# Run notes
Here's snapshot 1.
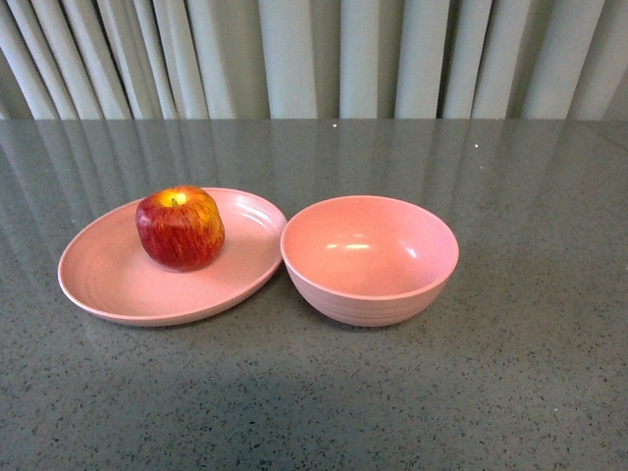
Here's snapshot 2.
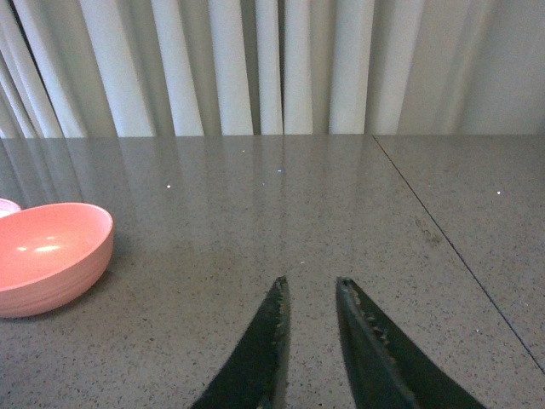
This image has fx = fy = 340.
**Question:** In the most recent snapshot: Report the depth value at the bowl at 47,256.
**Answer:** It's about 351mm away.

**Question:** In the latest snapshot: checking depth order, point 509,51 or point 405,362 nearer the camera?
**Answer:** Pretty sure it's point 405,362.

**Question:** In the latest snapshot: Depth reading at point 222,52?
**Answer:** Close to 638mm.

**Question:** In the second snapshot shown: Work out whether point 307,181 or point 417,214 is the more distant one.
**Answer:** point 307,181

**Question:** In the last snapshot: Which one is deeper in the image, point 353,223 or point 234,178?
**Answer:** Point 234,178 is further.

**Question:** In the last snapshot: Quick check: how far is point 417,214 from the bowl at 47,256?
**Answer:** Straight line: 432mm.

